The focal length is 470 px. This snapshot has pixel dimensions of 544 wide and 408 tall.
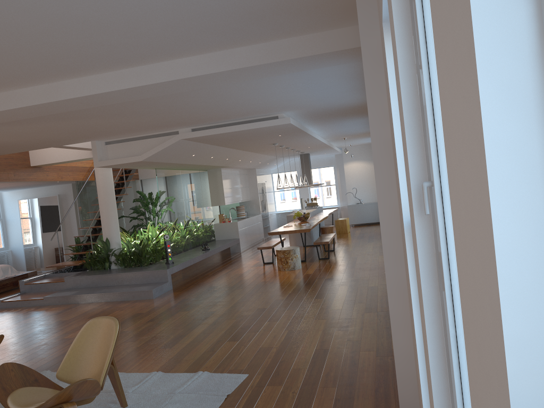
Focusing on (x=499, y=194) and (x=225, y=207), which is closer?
(x=499, y=194)

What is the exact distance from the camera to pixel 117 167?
8356 millimetres

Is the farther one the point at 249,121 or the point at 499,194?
the point at 249,121

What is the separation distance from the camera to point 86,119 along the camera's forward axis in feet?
19.5

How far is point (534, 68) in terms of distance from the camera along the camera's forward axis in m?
0.37

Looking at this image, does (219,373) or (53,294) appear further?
(53,294)

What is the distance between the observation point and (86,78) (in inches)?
172

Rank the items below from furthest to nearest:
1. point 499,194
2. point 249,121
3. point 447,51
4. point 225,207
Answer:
point 225,207 > point 249,121 > point 447,51 > point 499,194

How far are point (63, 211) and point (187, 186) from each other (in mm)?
4275

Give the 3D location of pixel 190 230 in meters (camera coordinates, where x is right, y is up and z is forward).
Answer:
(-1.92, -0.64, 11.15)

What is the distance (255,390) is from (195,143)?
5295 millimetres

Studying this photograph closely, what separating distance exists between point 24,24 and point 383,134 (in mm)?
2404

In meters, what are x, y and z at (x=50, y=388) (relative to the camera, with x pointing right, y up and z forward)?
(-1.61, -1.34, 3.42)

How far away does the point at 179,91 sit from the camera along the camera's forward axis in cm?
462

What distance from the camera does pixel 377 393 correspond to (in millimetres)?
3437

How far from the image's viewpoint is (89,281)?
8.65 metres

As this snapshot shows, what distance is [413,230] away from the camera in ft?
5.09

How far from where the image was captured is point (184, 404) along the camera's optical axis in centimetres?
362

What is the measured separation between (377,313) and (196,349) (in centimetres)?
210

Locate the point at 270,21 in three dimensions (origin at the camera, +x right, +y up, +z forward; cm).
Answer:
(-1, 135, 348)

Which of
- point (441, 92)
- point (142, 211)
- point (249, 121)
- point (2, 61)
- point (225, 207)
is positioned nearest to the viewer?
point (441, 92)

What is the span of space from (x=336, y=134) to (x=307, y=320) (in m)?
6.83

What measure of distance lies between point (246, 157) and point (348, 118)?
12.8 feet
